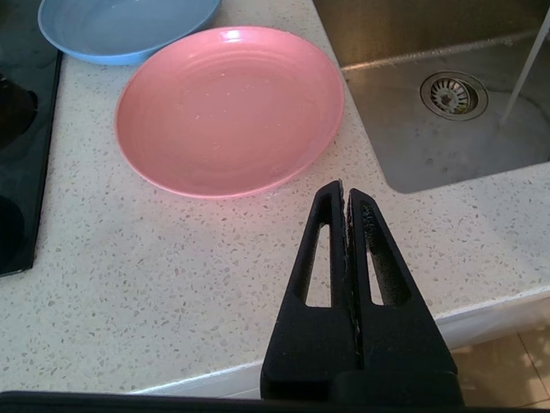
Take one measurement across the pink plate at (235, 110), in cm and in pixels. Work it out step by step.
Real size ≈ 20.6 cm
Endpoints: (115, 122), (343, 101)
Size in pixels = sqrt((343 - 115)^2 + (122 - 101)^2) = 229 px
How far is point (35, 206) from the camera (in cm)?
31.9
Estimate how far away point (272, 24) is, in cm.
43.3
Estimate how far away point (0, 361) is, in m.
0.260
